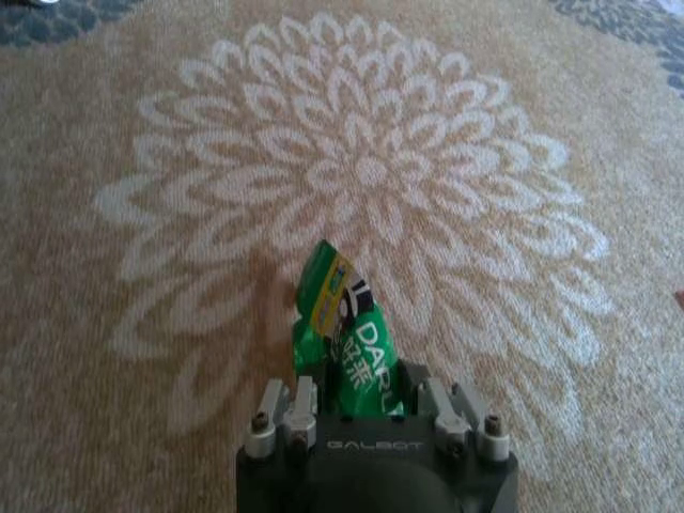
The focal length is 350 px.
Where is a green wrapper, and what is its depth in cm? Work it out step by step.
Position in the image: (340, 333)
Endpoints: (293, 334), (384, 324)
Size in the image = √((384 - 293)² + (334 - 324)²) = 92 px
Real size ≈ 5.4 cm
Depth = focal length · real size / size in the image = 350 · 5.4 / 92 = 20.5 cm
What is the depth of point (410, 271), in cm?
27.3
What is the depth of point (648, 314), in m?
0.283
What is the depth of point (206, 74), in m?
0.358
